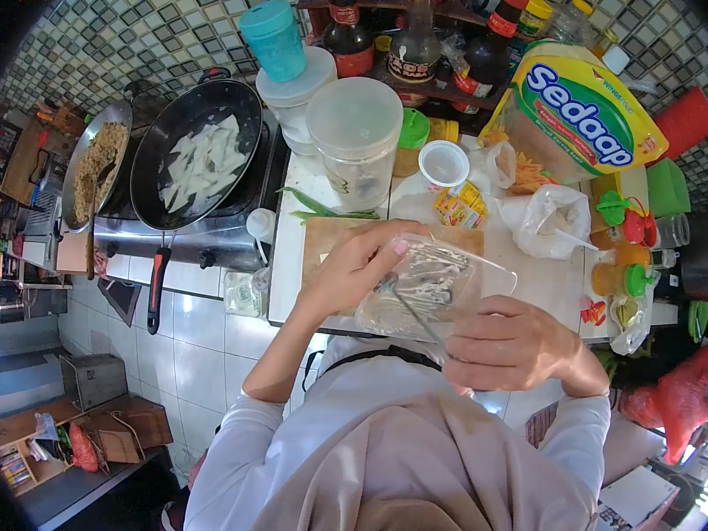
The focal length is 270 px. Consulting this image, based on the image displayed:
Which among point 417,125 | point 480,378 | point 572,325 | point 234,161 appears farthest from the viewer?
point 234,161

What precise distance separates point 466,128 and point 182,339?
67.40 inches

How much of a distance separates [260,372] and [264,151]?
452 mm

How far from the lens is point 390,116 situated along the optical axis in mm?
218

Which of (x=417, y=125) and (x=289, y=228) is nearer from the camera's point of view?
(x=417, y=125)

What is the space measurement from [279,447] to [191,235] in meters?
0.509

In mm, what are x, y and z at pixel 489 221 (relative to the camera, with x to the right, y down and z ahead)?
(227, -75, 414)

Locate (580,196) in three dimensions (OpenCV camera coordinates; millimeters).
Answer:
(328, -105, 286)

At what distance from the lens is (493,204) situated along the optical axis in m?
0.412

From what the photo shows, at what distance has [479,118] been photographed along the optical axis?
1.366ft

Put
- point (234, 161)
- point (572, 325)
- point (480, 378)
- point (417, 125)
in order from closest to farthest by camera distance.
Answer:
1. point (480, 378)
2. point (417, 125)
3. point (572, 325)
4. point (234, 161)

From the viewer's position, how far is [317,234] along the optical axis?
0.368m

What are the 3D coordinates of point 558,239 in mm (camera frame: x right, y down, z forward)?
(298, -41, 316)

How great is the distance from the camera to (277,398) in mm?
327

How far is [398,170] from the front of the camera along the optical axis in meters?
0.402

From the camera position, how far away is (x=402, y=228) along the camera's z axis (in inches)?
9.98

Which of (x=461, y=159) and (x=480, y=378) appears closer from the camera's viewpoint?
(x=480, y=378)

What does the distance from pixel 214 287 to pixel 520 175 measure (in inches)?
28.22

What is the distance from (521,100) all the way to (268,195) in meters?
0.512

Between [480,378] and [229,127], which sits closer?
[480,378]

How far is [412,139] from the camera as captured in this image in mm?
316

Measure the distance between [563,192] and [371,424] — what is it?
0.385 m

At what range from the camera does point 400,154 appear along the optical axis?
1.238 feet
